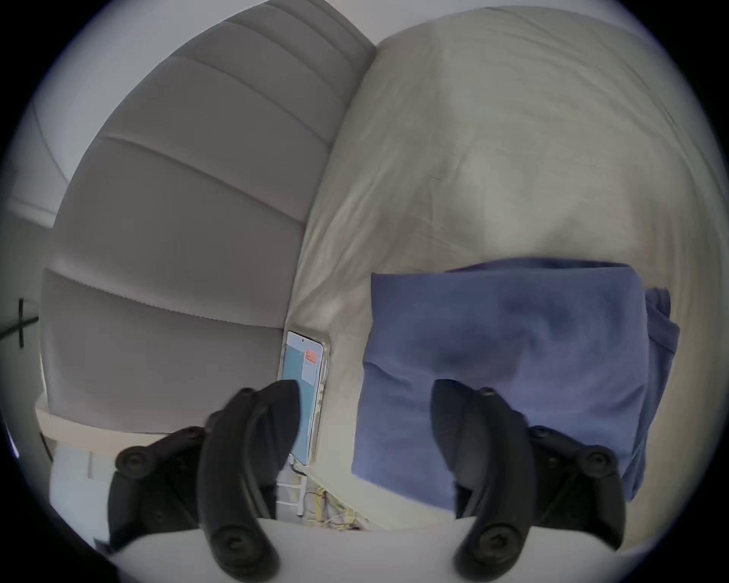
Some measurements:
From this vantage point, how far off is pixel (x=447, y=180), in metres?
approximately 0.187 m
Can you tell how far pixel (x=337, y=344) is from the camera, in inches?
approximately 9.1 in
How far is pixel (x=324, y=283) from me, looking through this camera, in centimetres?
approximately 26.8 cm
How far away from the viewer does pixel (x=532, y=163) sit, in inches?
approximately 5.2 in
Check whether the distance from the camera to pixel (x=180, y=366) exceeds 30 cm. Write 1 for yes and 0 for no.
0
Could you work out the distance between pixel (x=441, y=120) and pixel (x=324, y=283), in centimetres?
approximately 25.7 cm
